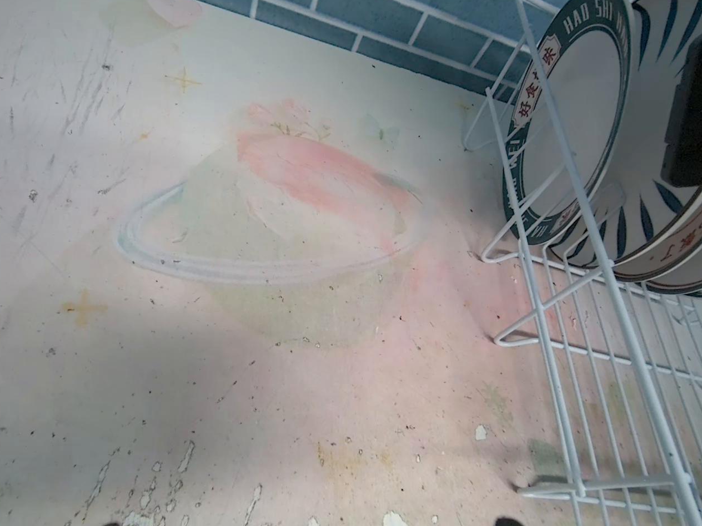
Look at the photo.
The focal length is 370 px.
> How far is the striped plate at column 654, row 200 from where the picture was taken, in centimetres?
about 33.4 cm
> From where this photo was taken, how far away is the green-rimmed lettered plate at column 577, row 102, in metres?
about 0.340 m
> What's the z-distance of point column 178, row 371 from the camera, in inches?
about 8.5 in
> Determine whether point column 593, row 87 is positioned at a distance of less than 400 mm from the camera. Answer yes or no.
yes
